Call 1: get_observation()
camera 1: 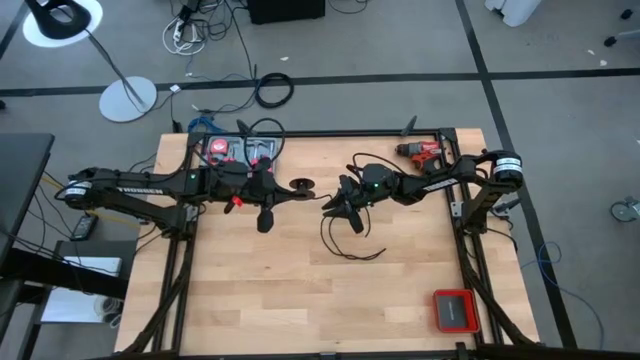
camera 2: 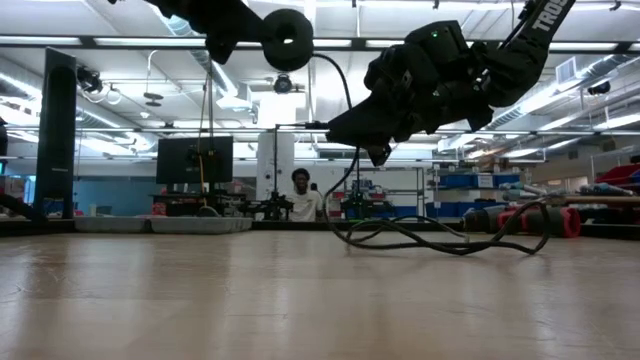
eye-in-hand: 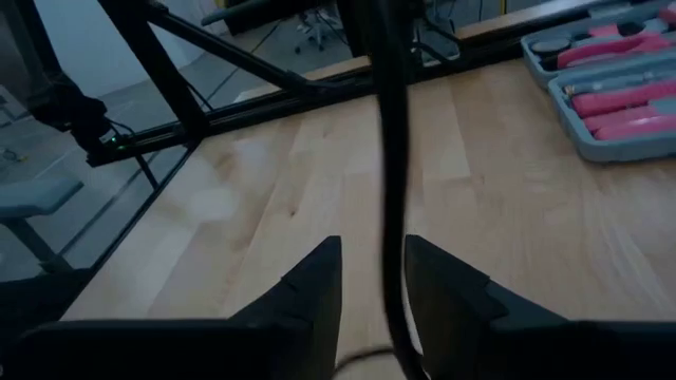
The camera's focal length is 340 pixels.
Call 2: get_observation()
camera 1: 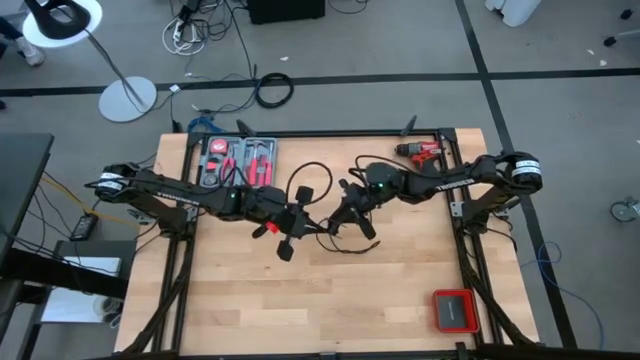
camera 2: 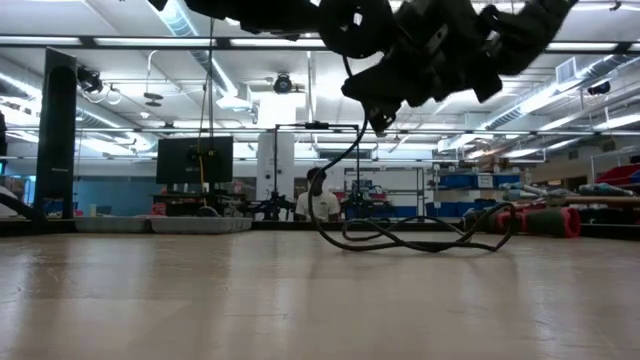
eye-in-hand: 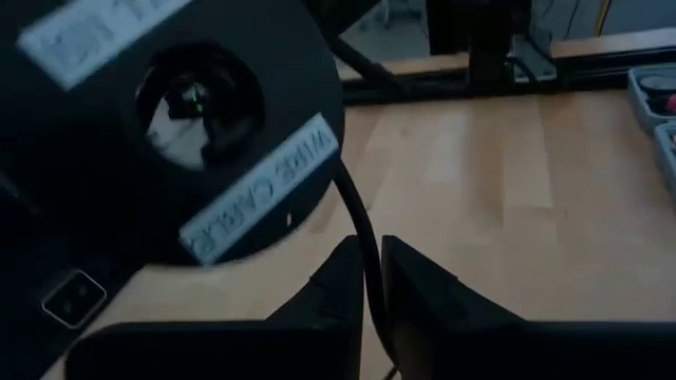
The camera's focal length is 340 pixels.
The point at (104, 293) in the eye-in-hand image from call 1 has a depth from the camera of 35.5 centimetres.
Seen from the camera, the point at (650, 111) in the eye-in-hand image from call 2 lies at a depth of 34.3 centimetres.
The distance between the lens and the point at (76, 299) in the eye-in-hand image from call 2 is 32.8 centimetres.
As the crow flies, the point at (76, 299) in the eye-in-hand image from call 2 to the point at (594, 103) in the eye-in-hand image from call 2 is 61.1 centimetres.
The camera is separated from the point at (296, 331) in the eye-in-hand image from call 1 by 5.1 centimetres.
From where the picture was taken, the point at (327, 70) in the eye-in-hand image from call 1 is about 64.1 centimetres away.
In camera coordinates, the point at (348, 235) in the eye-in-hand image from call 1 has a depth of 30.4 centimetres.
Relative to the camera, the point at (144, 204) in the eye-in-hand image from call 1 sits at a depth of 48.3 centimetres.
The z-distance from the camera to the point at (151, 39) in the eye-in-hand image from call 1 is 50.6 centimetres.
